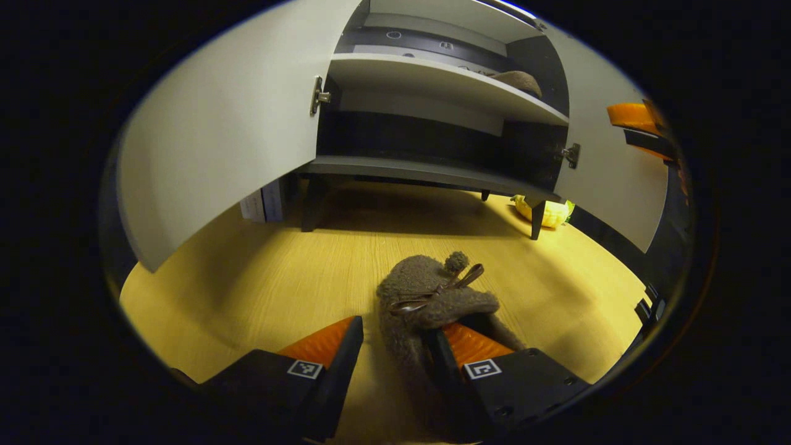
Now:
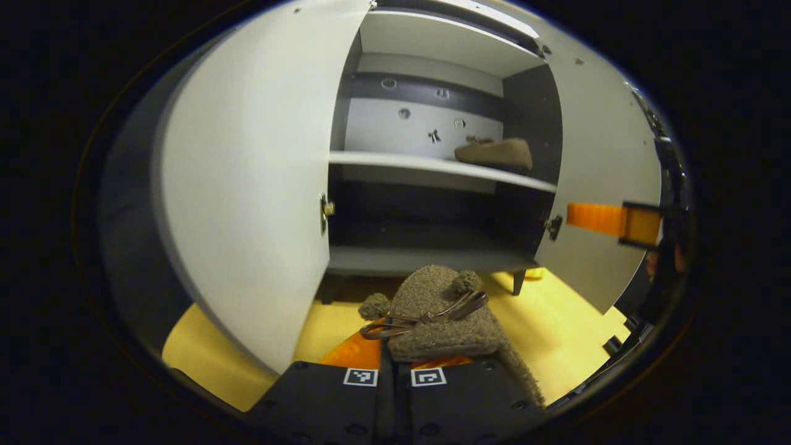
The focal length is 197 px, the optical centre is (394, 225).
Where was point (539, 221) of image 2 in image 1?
[553, 153]
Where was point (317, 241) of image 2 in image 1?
[305, 120]
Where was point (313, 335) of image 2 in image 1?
[284, 263]
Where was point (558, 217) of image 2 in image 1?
[576, 145]
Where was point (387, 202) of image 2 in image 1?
[387, 134]
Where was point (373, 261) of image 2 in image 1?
[369, 163]
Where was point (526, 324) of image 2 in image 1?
[552, 269]
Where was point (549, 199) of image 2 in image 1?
[562, 133]
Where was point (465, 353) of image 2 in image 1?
on the gripper
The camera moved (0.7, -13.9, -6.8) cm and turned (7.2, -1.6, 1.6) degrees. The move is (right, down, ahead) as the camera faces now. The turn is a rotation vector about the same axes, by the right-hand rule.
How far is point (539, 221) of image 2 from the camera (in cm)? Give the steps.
Same point in image 1: (553, 153)
Lens distortion: too large to triangulate
Depth by eye ≈ 38.1 cm
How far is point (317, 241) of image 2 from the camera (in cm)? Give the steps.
Same point in image 1: (305, 120)
Lens distortion: too large to triangulate
Depth by eye ≈ 26.3 cm
